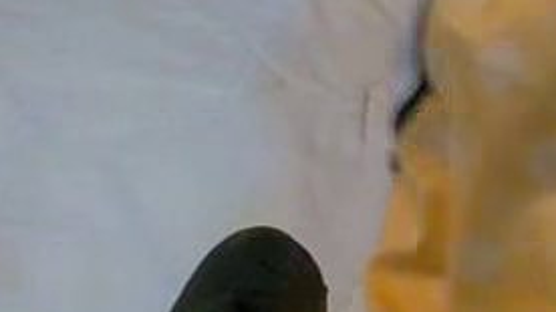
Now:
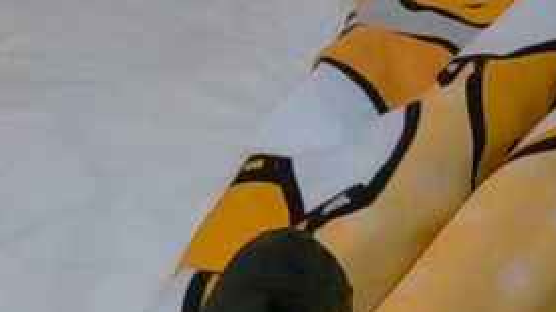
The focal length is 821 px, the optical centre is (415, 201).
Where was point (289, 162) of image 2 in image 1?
moved
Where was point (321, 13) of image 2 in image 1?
out of view
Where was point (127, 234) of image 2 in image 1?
[64, 187]
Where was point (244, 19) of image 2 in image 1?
out of view
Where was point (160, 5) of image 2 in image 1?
out of view
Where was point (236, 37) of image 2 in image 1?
out of view
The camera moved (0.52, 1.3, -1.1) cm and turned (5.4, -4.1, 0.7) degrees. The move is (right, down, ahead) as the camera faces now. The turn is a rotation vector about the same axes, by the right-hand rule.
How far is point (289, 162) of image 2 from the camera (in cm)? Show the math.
Match in image 1: it moved, so can't triangulate
Estimated depth ≈ 28.0 cm
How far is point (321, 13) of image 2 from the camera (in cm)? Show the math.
Match in image 1: out of view, so can't triangulate
Estimated depth ≈ 47.2 cm
